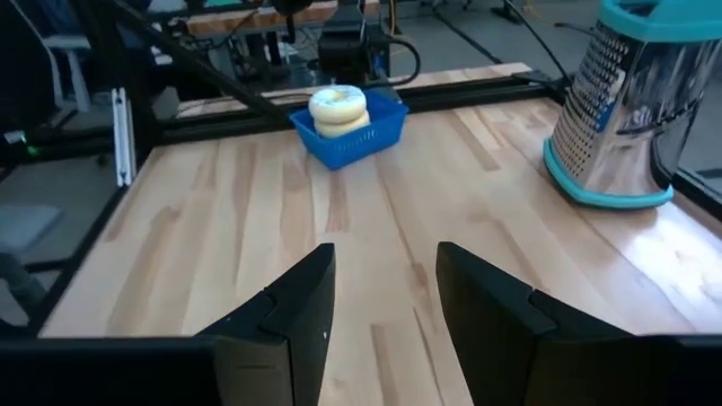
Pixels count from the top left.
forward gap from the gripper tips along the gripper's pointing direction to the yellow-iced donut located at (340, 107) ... 42.3 cm
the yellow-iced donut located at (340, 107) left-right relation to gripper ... left
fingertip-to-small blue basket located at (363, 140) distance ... 43.8 cm
